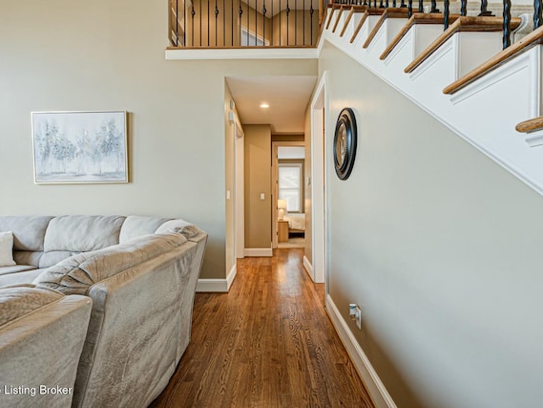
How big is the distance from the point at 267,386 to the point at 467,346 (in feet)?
3.97

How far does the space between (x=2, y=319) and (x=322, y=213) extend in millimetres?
3246

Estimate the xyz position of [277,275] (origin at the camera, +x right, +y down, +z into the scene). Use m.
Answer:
(0.08, 1.01, 4.00)

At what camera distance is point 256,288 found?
11.3 feet

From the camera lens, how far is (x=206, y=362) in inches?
73.9

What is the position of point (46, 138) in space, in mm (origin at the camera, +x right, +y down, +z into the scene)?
(-2603, -762, 3284)

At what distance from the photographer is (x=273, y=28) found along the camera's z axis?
552 cm

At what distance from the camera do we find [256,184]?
207 inches

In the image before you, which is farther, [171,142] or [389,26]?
[171,142]

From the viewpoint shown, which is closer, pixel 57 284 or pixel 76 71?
pixel 57 284

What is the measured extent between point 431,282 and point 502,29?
2.56ft

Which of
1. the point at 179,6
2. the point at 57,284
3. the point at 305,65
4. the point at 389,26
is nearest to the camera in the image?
the point at 57,284

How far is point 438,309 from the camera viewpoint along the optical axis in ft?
3.05

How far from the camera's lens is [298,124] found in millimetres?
5239

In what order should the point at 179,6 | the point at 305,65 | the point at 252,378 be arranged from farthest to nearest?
the point at 179,6
the point at 305,65
the point at 252,378

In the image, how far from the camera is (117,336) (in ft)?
3.44

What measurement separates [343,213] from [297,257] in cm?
321

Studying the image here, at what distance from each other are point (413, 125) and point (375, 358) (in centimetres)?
118

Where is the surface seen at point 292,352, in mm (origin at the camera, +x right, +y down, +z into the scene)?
(149, 1043, 2006)

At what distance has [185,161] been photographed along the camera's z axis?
3.27 m

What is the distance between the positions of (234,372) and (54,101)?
11.6ft

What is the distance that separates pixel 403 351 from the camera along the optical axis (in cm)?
117

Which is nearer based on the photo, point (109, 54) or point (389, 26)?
point (389, 26)
